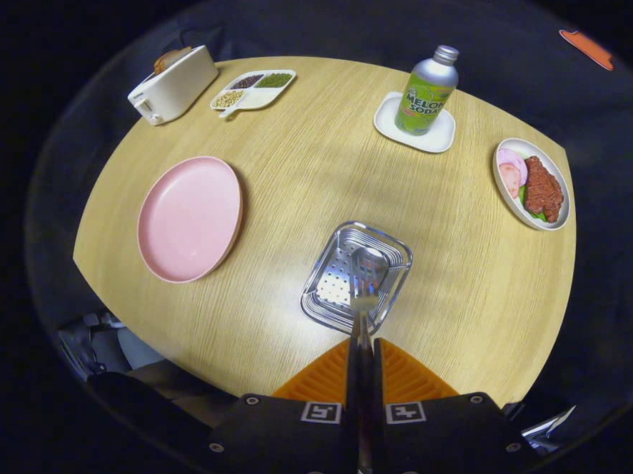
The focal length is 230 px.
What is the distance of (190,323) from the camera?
300 millimetres

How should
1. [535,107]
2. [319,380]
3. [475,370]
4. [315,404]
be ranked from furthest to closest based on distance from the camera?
[535,107]
[475,370]
[319,380]
[315,404]

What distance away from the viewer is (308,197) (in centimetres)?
31.5

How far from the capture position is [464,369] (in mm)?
227

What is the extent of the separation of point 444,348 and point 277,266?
25.5 centimetres

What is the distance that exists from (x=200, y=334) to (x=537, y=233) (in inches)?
22.24

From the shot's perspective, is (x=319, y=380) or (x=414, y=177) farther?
(x=414, y=177)

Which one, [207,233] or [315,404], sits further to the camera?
[207,233]

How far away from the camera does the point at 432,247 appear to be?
27.6cm

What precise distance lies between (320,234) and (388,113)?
0.262 m

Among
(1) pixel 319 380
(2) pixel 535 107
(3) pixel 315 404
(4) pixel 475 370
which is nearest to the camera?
(3) pixel 315 404

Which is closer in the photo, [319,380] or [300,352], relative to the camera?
[319,380]

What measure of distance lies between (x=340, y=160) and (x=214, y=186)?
0.634 feet

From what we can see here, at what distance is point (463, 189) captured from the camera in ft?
0.944

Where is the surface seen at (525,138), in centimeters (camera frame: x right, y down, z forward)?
(41.1, -25.1, 29.4)

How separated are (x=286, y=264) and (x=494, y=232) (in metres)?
0.298

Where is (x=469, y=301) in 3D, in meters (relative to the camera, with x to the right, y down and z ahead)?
(0.200, 0.099, 0.251)

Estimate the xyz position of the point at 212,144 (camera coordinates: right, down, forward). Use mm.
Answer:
(-198, -190, 365)

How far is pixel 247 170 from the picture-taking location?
1.113 feet

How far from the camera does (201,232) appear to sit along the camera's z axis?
0.317 m

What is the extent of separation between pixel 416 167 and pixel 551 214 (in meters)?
0.247

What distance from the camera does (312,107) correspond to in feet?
1.178

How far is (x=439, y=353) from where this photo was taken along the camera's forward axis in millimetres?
241
